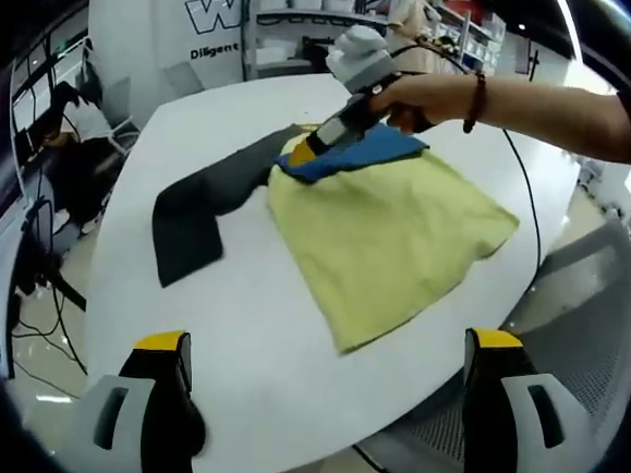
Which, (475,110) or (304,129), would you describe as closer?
(475,110)

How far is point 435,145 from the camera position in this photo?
1.488ft

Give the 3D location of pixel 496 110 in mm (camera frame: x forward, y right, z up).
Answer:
(156, 184, 129)

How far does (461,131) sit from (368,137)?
37.7cm

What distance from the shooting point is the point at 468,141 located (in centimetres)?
50.5

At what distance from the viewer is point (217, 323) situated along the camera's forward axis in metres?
0.196

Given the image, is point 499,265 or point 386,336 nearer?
point 386,336

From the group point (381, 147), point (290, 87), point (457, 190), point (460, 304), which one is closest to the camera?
point (460, 304)

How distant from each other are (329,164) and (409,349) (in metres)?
0.289

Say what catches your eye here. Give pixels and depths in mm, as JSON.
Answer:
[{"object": "bench", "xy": [258, 340], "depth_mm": 188}, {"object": "garment", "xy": [389, 231], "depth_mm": 270}]

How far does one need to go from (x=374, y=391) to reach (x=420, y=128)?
0.931 feet

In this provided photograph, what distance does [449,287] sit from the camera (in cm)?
22.2

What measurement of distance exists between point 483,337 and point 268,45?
8.205 ft

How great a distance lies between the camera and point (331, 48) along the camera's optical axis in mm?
1745

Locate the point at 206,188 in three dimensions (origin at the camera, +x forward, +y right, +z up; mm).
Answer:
(301, -157, 68)

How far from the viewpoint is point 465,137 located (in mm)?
520

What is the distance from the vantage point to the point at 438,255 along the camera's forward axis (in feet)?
0.812

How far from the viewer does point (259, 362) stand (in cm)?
17.5
